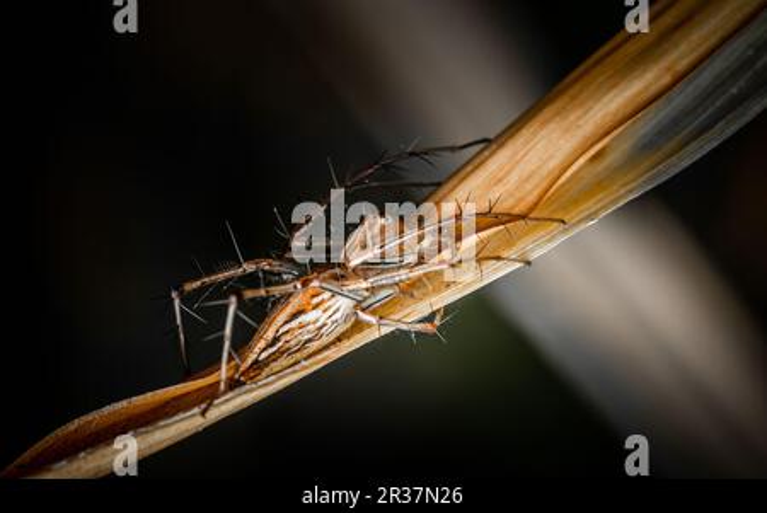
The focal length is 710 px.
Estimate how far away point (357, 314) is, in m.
0.030
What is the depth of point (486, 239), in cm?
2.7
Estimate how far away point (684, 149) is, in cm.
2.3
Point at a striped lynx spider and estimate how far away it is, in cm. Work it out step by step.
Location: (338, 280)
Edge pixels: (181, 348), (553, 219)
Span in pixels = sqrt((553 - 181)**2 + (348 - 219)**2) = 394 px
Real span ~ 1.6 cm
Depth = focal length * real span / span in pixels = 710 * 1.6 / 394 = 2.9 cm
